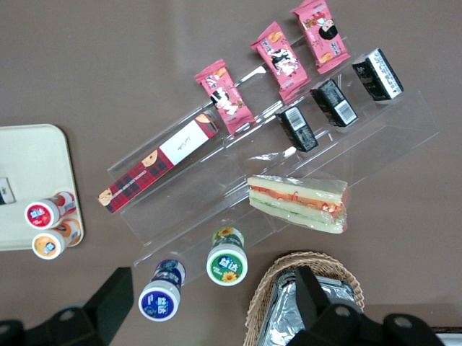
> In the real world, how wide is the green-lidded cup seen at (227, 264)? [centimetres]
5.1
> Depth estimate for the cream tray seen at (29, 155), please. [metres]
0.572
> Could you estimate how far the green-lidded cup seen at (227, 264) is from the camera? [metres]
0.366
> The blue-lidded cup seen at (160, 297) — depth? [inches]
14.8
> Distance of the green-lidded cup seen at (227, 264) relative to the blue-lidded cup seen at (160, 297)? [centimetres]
10.4
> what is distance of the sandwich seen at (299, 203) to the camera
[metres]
0.359
